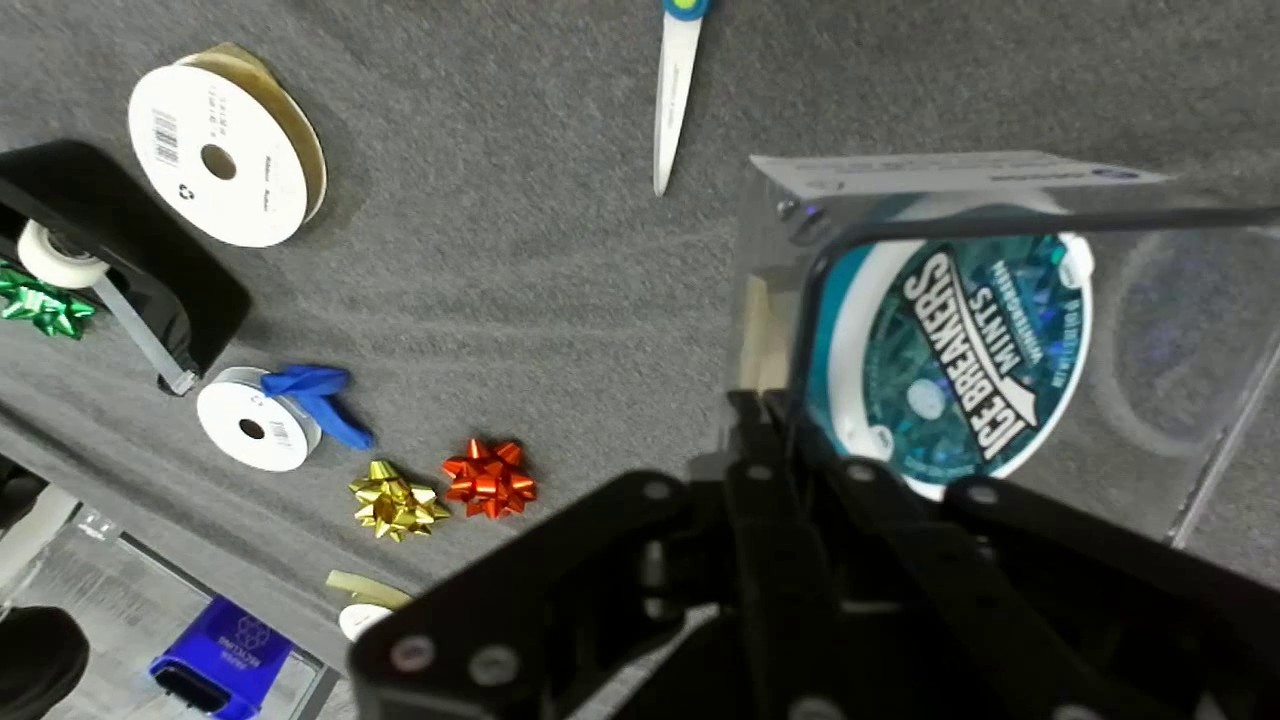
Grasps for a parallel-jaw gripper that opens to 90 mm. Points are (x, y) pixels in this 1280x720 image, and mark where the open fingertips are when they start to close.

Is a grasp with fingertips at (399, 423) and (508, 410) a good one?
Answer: No

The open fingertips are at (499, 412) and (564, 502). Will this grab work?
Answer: No

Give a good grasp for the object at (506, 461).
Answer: [[437, 445], [550, 501]]

